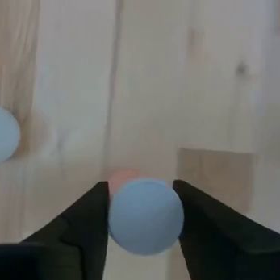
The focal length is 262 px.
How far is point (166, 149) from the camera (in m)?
0.154
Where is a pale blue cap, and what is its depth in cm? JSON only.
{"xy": [146, 217], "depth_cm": 8.7}
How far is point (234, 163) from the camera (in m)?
0.155
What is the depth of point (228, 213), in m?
0.074
